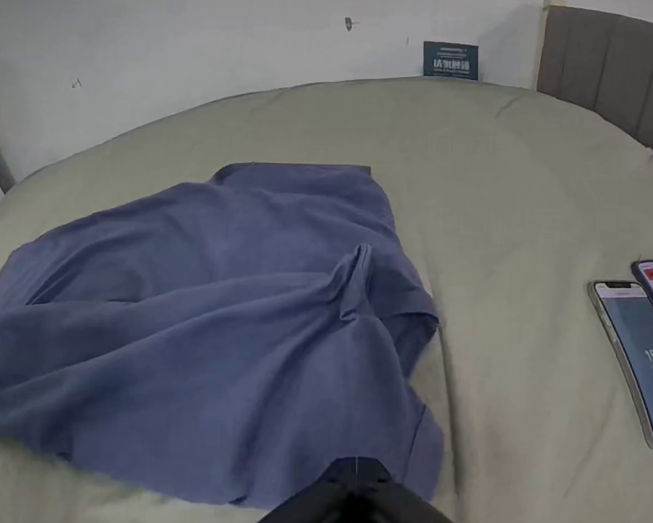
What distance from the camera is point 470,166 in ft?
1.12

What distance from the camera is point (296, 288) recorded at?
0.638 ft

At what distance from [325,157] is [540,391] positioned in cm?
34.5

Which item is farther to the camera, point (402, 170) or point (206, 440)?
point (402, 170)

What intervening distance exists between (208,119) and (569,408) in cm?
82.8

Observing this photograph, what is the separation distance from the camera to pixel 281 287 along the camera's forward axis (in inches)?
7.88

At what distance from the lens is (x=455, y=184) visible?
0.32 metres

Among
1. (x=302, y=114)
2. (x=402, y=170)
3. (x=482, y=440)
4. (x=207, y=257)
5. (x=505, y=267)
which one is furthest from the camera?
(x=302, y=114)

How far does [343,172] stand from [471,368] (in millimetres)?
218

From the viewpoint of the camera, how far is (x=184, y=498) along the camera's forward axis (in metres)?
0.13

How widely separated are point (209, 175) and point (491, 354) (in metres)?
0.39

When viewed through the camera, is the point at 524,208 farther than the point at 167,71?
No

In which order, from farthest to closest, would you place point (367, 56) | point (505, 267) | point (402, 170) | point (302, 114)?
point (367, 56) > point (302, 114) > point (402, 170) > point (505, 267)

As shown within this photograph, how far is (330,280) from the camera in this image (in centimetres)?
19.5

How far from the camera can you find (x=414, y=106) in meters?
0.55

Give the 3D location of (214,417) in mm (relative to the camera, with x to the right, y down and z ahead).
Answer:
(-65, 84, 156)

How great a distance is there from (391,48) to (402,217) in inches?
33.22

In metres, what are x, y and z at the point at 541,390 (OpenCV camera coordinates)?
(0.129, 0.073, 0.149)

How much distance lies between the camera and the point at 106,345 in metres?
0.19

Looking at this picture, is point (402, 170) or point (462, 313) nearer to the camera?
point (462, 313)

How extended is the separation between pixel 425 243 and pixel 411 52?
0.89m

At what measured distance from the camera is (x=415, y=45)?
823mm

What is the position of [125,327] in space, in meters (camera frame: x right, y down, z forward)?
(-0.145, 0.040, 0.196)
